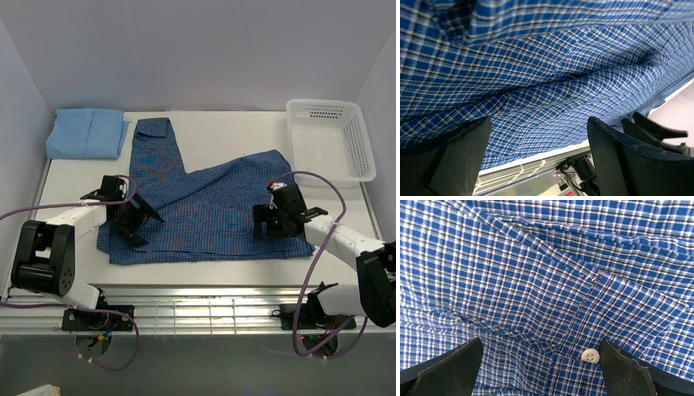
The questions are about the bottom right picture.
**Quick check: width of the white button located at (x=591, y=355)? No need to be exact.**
The white button located at (x=591, y=355): about 12 millimetres.

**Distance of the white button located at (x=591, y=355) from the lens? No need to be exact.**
Maybe 143 millimetres.

